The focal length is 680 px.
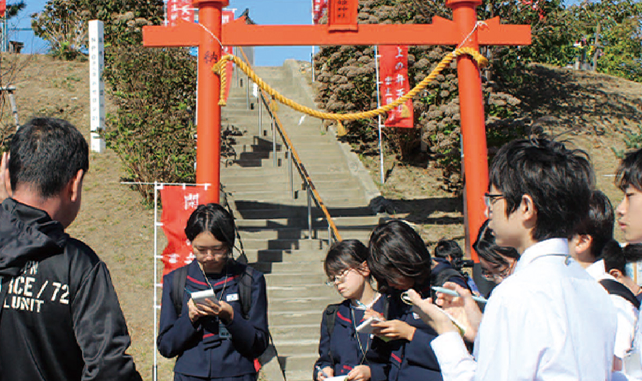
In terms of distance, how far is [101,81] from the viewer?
11.8 meters

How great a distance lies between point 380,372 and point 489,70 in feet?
40.4

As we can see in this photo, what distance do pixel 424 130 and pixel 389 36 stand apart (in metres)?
4.77

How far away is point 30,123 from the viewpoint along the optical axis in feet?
7.43

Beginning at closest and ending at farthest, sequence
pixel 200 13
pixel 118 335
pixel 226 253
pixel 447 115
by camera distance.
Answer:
pixel 118 335 → pixel 226 253 → pixel 200 13 → pixel 447 115

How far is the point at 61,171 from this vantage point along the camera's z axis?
2.22m

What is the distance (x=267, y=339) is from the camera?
13.2 ft

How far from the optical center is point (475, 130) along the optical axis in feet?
29.6

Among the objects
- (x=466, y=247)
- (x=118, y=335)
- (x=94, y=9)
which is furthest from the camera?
(x=94, y=9)

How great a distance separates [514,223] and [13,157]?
1631 mm

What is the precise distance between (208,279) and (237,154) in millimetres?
9688

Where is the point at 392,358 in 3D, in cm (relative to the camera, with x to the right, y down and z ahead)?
(37, 87, 348)

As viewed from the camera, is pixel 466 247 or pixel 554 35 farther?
pixel 554 35

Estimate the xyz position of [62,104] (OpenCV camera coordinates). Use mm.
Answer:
(-5693, -1891, 14953)

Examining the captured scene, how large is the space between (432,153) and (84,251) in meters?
13.3

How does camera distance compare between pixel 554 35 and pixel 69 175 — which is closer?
pixel 69 175

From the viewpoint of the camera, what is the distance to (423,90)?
14126 mm

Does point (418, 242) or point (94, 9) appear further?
point (94, 9)

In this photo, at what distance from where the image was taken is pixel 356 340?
3.72 m

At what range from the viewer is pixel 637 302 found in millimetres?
2863

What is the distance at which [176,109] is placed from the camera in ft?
37.2

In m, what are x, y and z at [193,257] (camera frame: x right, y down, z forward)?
(-1.40, 0.73, 7.41)

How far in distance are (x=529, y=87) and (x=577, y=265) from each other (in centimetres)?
1743
